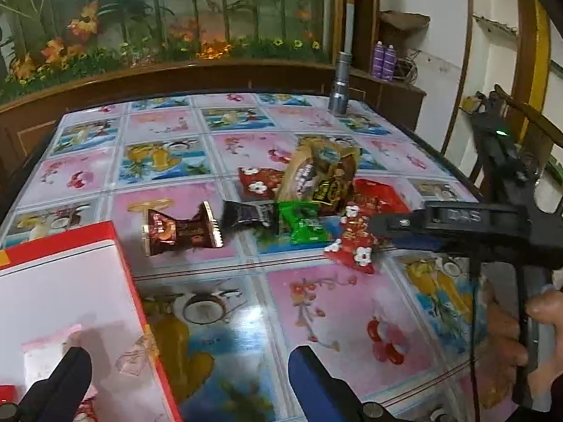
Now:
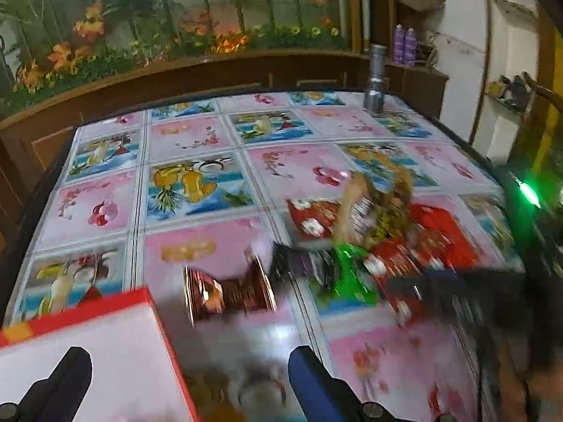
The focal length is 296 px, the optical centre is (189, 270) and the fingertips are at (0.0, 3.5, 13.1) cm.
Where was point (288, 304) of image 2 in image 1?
[233, 245]
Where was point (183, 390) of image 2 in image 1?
[135, 300]
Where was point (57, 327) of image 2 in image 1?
[32, 256]
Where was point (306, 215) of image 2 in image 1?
[254, 179]
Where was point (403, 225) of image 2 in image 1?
[343, 193]
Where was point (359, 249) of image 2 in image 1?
[299, 204]
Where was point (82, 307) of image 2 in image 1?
[56, 237]
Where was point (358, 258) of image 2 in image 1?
[297, 211]
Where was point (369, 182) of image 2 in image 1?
[315, 151]
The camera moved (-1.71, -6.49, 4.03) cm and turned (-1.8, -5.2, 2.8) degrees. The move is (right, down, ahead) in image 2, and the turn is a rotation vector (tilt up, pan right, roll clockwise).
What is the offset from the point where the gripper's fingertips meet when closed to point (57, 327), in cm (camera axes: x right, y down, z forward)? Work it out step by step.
In image 1: (32, 256)
Lens distortion: too large to triangulate
Estimated depth ≈ 23.4 cm
Right of the camera ≈ -11.3 cm
Down from the camera ≈ 5.0 cm
Offset = (right, down, depth) - fingertips = (-11.3, 5.0, 23.4) - (0.0, 3.5, 13.1) = (-11.3, 1.5, 10.3) cm
Between the fingers? no
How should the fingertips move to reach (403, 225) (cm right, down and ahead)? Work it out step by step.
In image 1: (343, 193)
Lens distortion: too large to triangulate
Estimated depth ≈ 21.5 cm
Right of the camera ≈ 19.5 cm
Down from the camera ≈ -4.1 cm
Offset = (right, down, depth) - fingertips = (19.5, -4.1, 21.5) - (0.0, 3.5, 13.1) = (19.5, -7.6, 8.4) cm
Between the fingers? no
